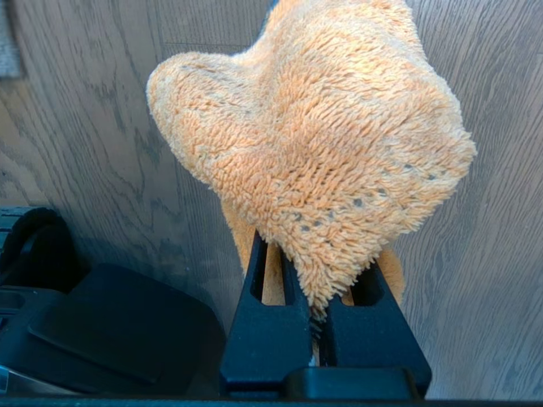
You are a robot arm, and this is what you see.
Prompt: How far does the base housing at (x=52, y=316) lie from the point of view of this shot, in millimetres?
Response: Looks like 343 mm.

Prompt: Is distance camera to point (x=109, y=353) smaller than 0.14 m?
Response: No.

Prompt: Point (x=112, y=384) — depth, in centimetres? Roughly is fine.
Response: Its depth is about 32 cm.

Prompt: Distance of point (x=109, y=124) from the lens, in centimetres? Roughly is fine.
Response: Close to 39 cm.

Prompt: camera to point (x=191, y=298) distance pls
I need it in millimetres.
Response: It's about 496 mm away.

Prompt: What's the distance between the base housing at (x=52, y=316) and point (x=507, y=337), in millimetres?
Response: Somewhere around 486 mm.

